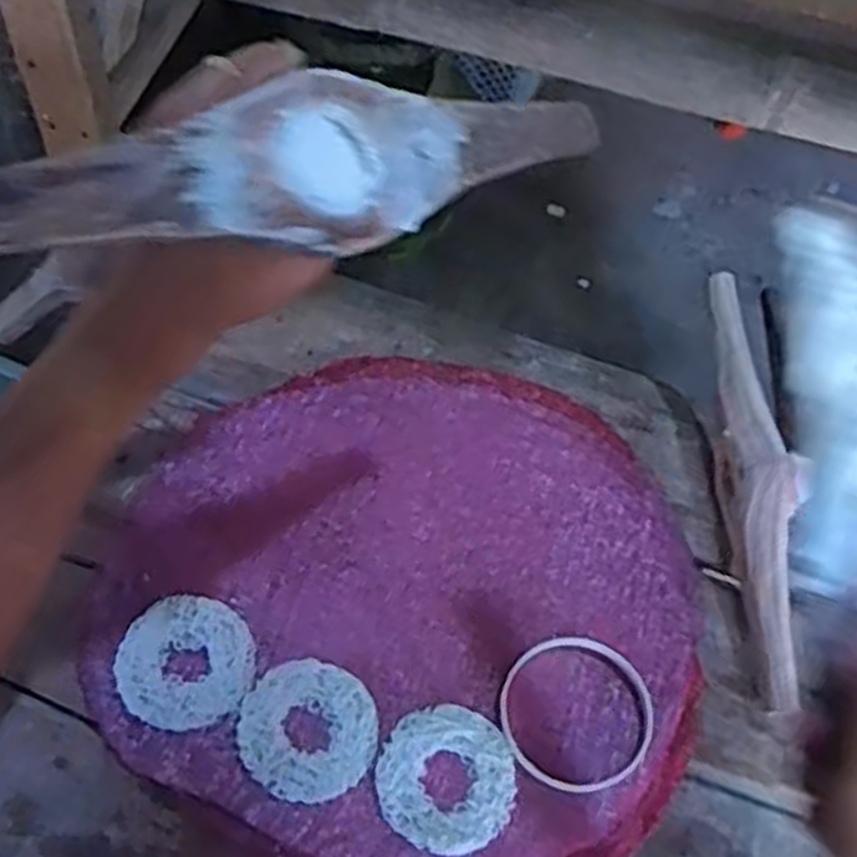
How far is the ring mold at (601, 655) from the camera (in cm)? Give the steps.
Opposite edges: (576, 635), (576, 794)
Real size ≈ 9.5 cm
Size in the image = 794 - 635 = 159 px
Focal length ≈ 960 px
Distance = focal length · real size / size in the image = 960 · 9.5 / 159 = 57.4 cm
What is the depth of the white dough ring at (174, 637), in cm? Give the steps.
Opposite edges: (113, 663), (255, 663)
Real size ≈ 8.6 cm
Size in the image = 255 - 113 = 142 px
Distance = focal length · real size / size in the image = 960 · 8.6 / 142 = 58.1 cm
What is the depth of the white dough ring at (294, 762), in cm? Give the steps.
Opposite edges: (307, 658), (307, 805)
Real size ≈ 8.6 cm
Size in the image = 805 - 658 = 147 px
Distance = focal length · real size / size in the image = 960 · 8.6 / 147 = 56.2 cm
